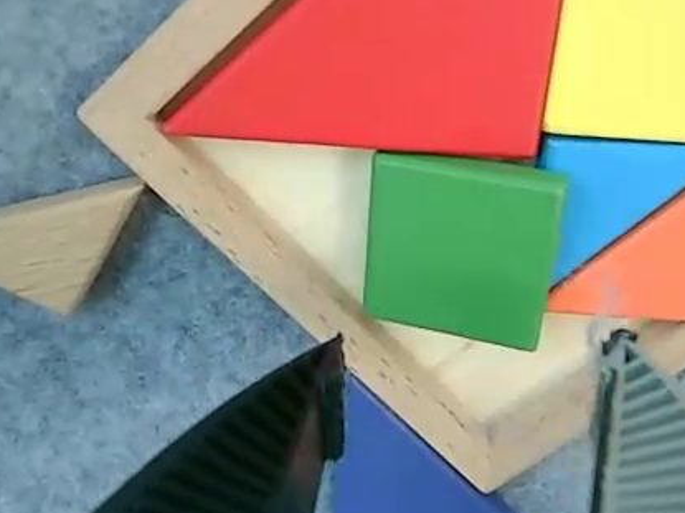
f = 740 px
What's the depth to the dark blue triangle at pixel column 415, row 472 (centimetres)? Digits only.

16.8

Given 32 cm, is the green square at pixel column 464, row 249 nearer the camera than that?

yes

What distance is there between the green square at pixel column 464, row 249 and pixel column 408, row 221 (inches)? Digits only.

0.5

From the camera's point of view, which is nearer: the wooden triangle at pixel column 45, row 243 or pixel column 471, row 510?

wooden triangle at pixel column 45, row 243

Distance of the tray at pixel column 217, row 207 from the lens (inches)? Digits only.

5.6

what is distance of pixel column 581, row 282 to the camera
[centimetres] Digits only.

14.4

